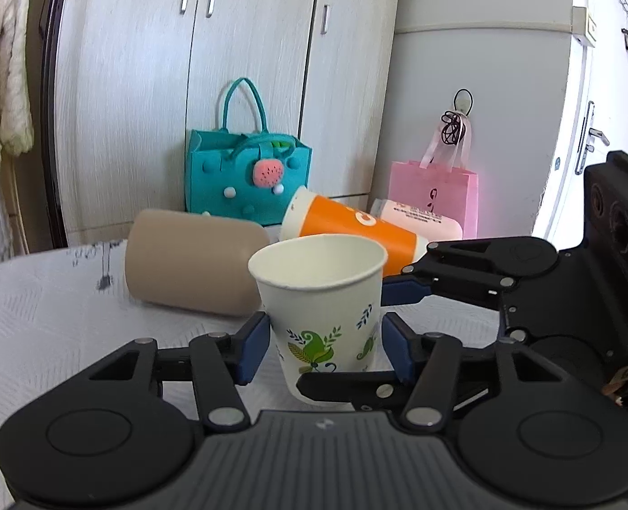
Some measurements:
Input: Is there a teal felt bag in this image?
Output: yes
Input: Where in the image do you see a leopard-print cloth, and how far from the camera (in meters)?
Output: I don't see any leopard-print cloth in this image.
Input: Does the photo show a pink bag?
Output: yes
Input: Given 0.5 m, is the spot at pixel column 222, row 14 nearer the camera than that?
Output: no
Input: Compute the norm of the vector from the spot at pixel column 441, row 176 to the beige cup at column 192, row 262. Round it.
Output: ~0.83 m
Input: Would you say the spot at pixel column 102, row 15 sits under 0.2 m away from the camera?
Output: no
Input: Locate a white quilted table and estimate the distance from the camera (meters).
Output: column 48, row 305, 0.22 m
